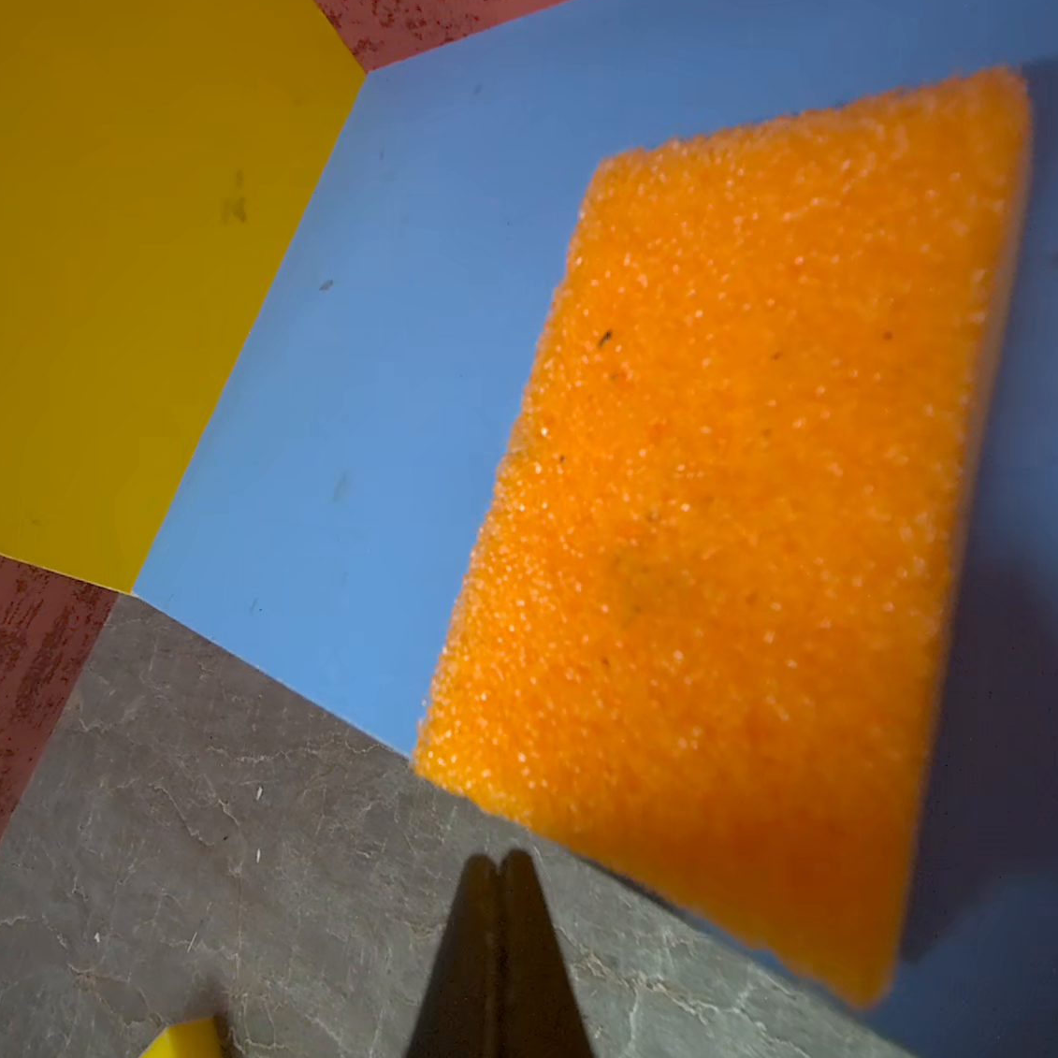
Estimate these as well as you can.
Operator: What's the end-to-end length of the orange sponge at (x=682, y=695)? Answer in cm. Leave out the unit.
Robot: 11.3
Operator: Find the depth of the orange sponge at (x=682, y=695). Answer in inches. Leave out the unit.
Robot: 3.3
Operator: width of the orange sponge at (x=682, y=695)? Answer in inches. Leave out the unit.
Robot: 2.6
